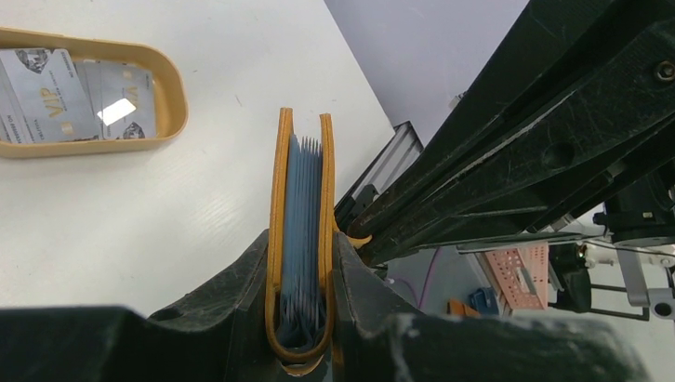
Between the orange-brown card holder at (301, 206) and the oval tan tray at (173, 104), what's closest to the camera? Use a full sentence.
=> In the depth comparison of the orange-brown card holder at (301, 206) and the oval tan tray at (173, 104), the closer one is the orange-brown card holder.
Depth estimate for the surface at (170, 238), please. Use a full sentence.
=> From the viewpoint of this photo, the surface at (170, 238) is 427 millimetres away.
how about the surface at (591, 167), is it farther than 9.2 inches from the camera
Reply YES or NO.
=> NO
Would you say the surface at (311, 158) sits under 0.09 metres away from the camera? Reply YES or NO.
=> NO
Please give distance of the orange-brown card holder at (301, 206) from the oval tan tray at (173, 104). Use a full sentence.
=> A straight line from the orange-brown card holder at (301, 206) to the oval tan tray at (173, 104) would be 380 millimetres long.
